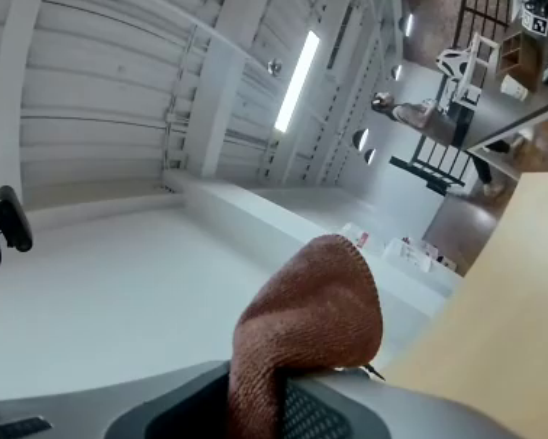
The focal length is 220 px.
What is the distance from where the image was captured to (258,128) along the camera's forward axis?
3.28 meters

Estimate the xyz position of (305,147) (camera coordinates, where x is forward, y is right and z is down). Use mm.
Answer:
(4855, 708, -1644)

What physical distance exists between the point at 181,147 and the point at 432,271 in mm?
2817

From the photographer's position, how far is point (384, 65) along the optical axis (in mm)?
6096

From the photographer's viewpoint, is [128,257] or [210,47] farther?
[210,47]

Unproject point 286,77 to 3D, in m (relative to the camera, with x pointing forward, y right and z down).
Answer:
(3.189, 0.215, -2.254)

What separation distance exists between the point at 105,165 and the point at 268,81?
246.8cm

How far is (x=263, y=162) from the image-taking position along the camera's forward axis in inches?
150.27

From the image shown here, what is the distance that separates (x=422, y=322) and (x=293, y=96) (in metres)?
2.60

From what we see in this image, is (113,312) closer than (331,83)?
Yes

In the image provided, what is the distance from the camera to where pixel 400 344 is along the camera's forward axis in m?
1.22

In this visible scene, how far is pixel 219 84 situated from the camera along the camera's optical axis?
1.94 meters

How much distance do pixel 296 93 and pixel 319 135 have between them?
9.658 feet

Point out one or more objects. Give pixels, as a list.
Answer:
- brown cloth [293, 344]

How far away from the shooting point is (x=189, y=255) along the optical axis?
137.0cm

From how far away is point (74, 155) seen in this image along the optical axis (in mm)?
1317

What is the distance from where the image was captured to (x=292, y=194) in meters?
4.14

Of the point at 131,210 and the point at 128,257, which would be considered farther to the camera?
the point at 131,210
